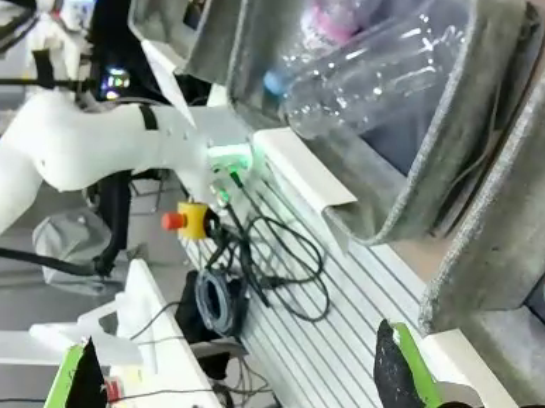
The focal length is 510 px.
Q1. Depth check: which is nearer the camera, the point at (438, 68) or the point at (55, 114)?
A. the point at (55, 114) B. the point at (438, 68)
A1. B

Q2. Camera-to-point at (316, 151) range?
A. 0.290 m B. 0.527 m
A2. B

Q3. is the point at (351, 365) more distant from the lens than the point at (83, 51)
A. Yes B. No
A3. B

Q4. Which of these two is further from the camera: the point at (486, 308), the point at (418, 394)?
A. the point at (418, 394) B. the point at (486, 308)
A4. B

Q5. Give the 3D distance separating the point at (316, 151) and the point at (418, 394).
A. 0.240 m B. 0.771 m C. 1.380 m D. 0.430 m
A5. D

